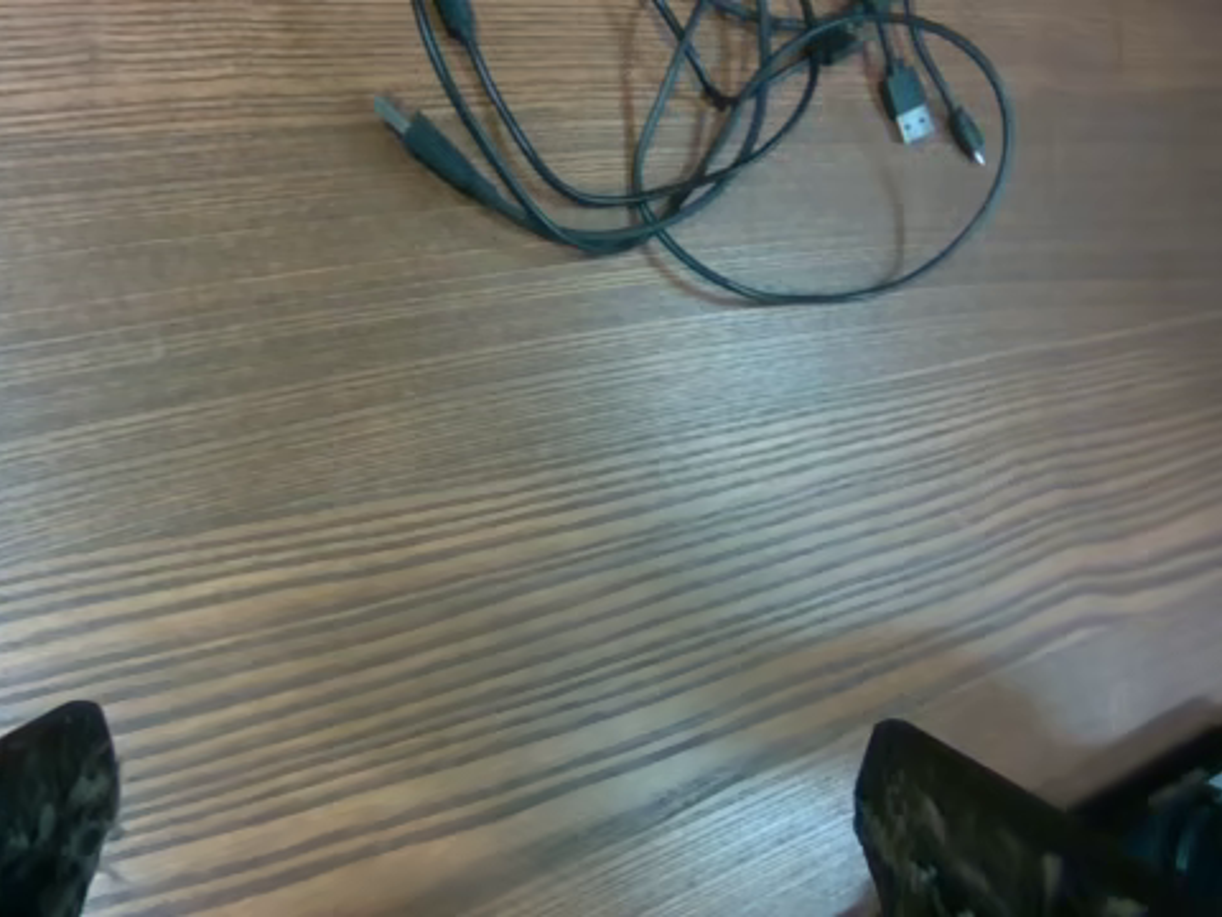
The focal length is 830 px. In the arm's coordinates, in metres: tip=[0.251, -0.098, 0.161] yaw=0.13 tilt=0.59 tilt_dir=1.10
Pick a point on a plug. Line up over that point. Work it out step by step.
Plug: pixel (899, 87)
Where the gripper would land: (292, 576)
Gap right in the picture ≈ 0.250 m
Gap up in the picture ≈ 0.201 m
Picture right, in the arm's axes = (cos(yaw), sin(yaw)) = (cos(0.13), sin(0.13)) = (0.992, 0.130)
Picture up, in the arm's axes = (-sin(yaw), cos(yaw)) = (-0.130, 0.992)
Move = gap right * picture right + gap up * picture up = 0.250 * (0.992, 0.130) + 0.201 * (-0.130, 0.992) = (0.222, 0.232) m
New position = tip + move = (0.251, -0.098) + (0.222, 0.232) = (0.473, 0.134) m
Length of the move = sqrt(0.222^2 + 0.232^2) = 0.321 m
Lined up already (within 0.02 m)? 0.321 >= 0.02, so no
